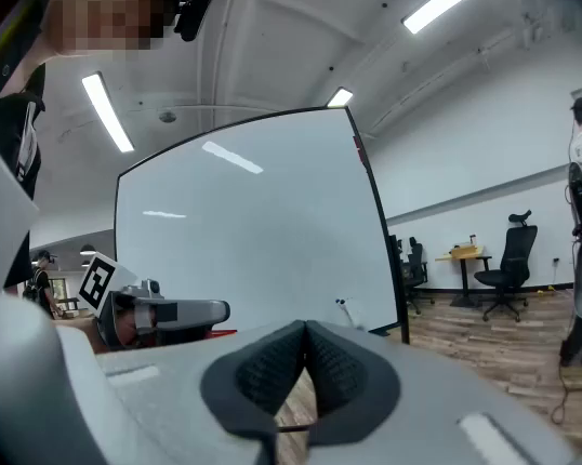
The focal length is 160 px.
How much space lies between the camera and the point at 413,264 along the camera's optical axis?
2197mm

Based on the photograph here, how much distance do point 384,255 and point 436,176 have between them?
8.413ft

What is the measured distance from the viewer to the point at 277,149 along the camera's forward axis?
57.1 centimetres

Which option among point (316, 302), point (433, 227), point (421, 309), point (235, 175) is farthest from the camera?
point (433, 227)

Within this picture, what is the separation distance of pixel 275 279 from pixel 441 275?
9.519 ft

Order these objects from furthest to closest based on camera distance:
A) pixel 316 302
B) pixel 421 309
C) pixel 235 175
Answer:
pixel 421 309
pixel 235 175
pixel 316 302

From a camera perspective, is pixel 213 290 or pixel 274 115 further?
pixel 274 115

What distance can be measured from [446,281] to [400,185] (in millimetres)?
1843

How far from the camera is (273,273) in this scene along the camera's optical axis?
0.516 metres

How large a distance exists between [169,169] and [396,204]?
3.248 meters

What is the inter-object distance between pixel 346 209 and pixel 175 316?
0.520 meters

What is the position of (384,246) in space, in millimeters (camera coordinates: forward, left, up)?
(499, -317, -44)

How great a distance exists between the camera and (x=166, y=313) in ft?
0.441

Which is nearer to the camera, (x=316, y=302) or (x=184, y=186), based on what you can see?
(x=316, y=302)

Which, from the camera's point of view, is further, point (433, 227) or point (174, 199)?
point (433, 227)

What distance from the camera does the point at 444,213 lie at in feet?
6.185

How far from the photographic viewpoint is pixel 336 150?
556 mm

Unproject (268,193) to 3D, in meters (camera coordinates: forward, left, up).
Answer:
(0.551, 0.076, 0.135)

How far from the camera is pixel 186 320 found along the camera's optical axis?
0.457ft

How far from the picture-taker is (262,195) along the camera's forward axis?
1.810 ft

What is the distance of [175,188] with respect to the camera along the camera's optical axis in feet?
1.922

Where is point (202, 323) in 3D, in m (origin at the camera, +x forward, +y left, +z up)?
(0.146, 0.094, -0.093)

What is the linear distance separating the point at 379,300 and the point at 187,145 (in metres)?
0.972
